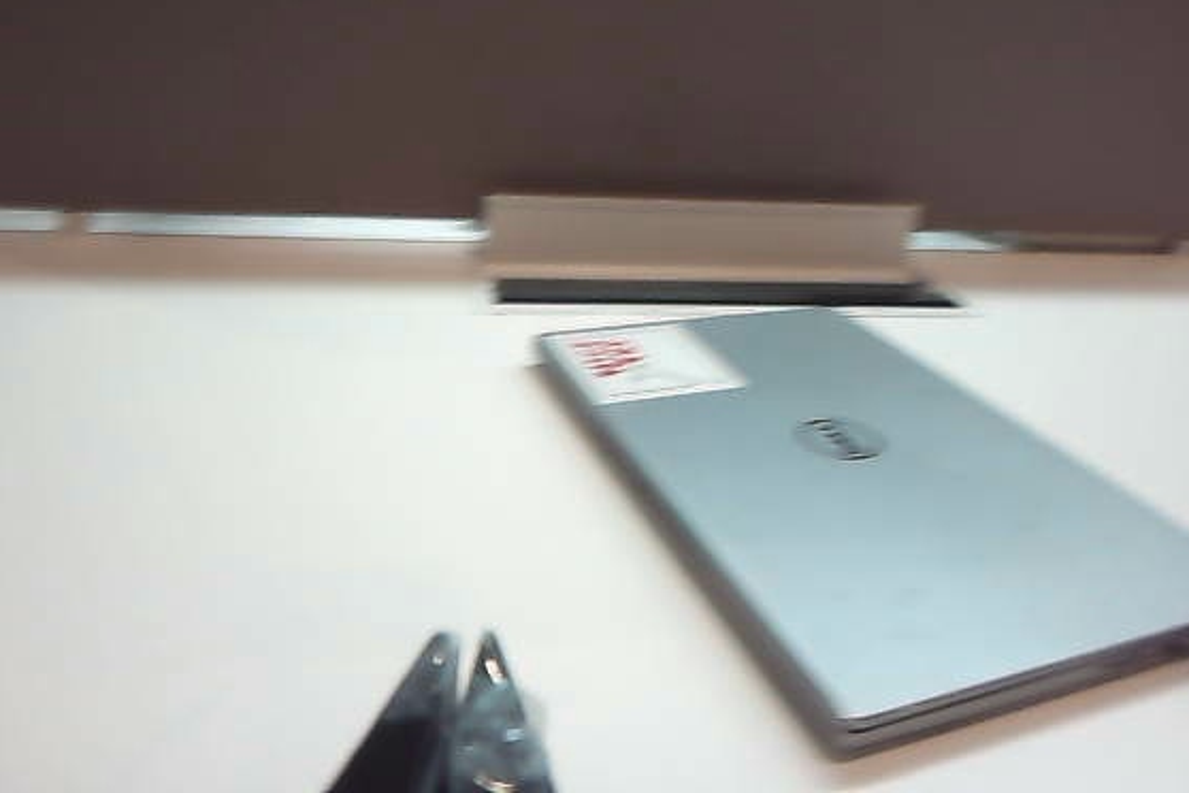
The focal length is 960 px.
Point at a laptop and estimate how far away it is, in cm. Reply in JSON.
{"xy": [927, 570], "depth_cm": 41.0}
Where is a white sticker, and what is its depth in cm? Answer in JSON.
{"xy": [623, 365], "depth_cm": 57.7}
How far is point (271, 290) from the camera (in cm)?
69.3
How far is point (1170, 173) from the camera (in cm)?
90.2
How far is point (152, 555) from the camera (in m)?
0.41
